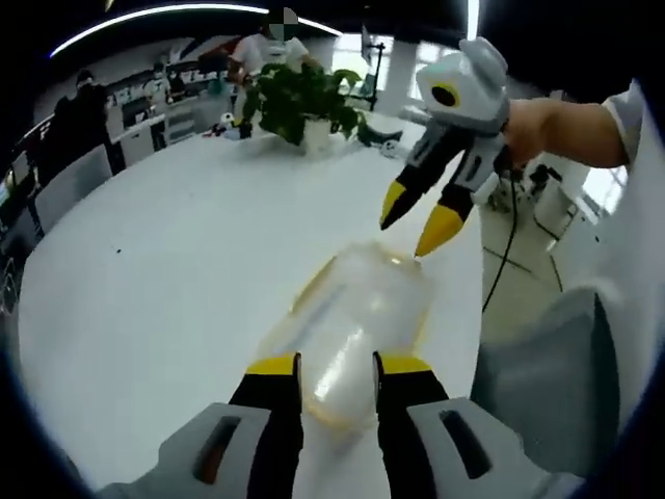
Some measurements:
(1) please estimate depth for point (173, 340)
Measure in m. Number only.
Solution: 0.196
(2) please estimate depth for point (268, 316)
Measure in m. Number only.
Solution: 0.247
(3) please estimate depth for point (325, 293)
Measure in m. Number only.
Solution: 0.280
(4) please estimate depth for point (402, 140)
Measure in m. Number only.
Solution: 0.882
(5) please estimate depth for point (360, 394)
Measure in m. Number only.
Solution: 0.192
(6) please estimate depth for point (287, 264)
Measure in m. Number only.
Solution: 0.309
